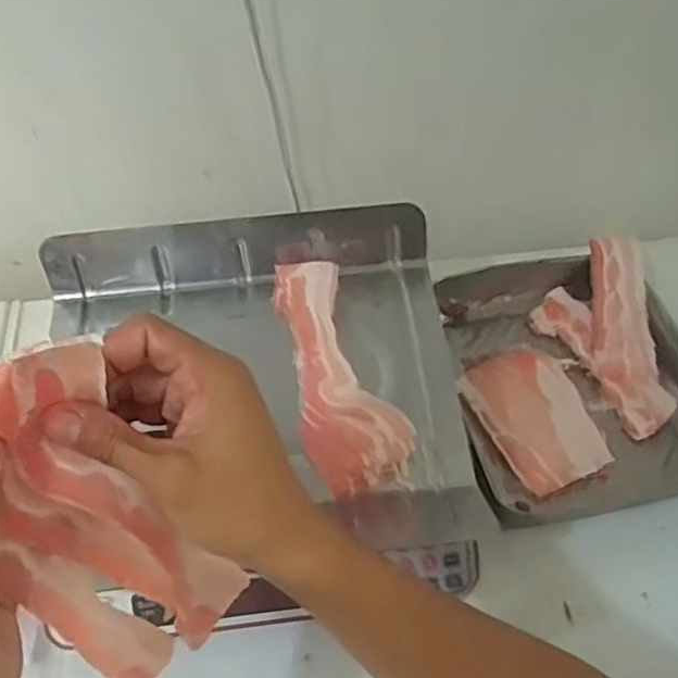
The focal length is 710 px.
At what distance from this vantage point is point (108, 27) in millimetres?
754

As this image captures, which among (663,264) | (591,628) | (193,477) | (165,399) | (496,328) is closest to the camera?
(193,477)

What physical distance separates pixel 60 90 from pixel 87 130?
0.135 feet

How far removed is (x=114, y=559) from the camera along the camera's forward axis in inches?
14.38

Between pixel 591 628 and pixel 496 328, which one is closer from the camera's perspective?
pixel 591 628

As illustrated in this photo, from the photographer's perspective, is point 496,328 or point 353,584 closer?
point 353,584

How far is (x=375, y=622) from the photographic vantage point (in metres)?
0.350

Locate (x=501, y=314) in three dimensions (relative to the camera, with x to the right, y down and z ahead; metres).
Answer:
(0.182, -0.024, 0.804)

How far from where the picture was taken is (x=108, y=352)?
0.342 m

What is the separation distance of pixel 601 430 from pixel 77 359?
50.9 centimetres

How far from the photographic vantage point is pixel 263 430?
1.133 ft

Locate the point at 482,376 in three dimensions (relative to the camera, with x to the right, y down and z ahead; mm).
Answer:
(150, 41, 738)

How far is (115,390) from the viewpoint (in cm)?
36.1

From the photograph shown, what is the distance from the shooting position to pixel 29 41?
0.751 metres

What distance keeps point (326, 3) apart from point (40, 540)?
0.577 meters

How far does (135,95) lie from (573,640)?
669 millimetres

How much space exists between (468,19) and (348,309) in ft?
1.088

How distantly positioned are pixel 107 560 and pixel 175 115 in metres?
0.550

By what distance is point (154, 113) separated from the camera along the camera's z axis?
0.799m

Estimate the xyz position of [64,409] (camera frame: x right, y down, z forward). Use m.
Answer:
(-0.124, 0.034, 0.335)

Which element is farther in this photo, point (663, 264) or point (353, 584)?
point (663, 264)

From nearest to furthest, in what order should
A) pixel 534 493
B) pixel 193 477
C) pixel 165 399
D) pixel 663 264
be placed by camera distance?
1. pixel 193 477
2. pixel 165 399
3. pixel 534 493
4. pixel 663 264

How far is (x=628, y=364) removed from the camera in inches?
28.59
